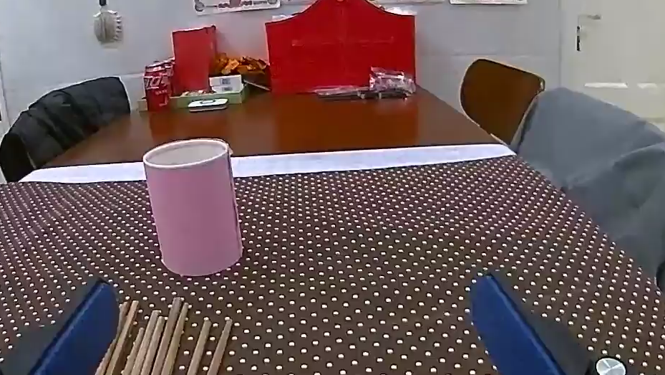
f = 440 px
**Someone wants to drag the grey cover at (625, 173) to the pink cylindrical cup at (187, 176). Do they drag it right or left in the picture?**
Left.

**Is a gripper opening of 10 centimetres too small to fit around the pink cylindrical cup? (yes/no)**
No.

